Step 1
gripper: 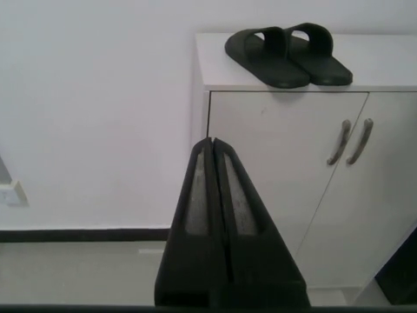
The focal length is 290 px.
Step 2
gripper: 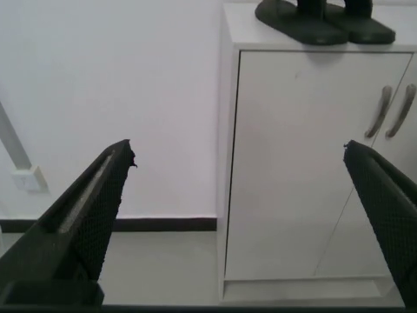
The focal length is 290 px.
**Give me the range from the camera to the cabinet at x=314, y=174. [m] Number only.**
0.517

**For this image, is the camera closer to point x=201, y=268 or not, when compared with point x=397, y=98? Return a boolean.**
False

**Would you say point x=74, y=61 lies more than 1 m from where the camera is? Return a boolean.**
False

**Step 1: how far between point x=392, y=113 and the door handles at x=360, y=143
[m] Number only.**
0.065

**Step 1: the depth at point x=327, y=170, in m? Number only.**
0.540

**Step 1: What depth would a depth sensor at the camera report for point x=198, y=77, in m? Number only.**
0.473

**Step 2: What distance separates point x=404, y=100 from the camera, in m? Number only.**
0.429

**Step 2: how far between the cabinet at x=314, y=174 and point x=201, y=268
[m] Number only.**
0.565

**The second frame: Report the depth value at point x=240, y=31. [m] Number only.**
0.395

